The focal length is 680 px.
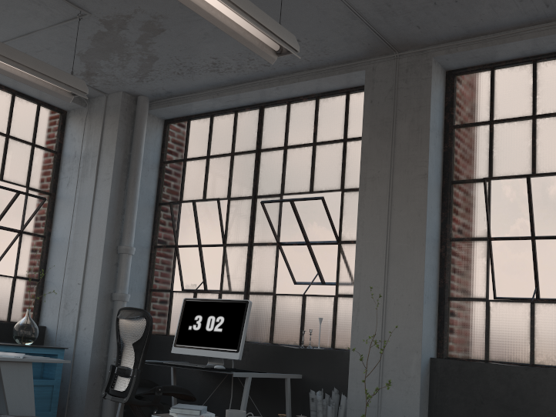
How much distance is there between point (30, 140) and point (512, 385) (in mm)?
4969

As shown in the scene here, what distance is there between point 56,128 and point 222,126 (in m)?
1.79

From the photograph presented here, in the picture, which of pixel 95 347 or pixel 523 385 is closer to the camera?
pixel 523 385

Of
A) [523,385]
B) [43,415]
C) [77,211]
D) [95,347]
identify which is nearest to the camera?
[523,385]

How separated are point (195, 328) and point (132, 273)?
142 cm

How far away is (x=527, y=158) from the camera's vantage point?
5.11 meters

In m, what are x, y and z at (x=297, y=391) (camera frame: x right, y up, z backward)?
(0.16, -1.49, -5.54)

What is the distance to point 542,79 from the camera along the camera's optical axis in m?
5.18

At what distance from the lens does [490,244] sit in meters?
5.13

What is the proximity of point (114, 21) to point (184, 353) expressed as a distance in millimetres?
2702

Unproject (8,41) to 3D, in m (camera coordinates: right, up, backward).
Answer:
(-2.30, 1.43, -5.73)

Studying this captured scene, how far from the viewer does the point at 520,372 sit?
467 centimetres

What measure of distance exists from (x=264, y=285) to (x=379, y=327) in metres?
1.36

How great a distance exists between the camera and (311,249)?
6002mm

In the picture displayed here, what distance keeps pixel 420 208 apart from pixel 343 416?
5.46 ft

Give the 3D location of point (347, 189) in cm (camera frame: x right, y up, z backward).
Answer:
(59, 16, -586)

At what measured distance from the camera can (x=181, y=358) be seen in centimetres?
628

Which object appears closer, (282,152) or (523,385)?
(523,385)

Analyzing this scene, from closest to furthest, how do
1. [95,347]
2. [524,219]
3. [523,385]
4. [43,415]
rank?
[523,385] < [524,219] < [43,415] < [95,347]

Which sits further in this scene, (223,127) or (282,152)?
(223,127)

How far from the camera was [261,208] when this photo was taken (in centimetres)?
633

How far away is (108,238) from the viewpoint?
6.48 meters

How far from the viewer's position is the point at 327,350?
18.0 feet
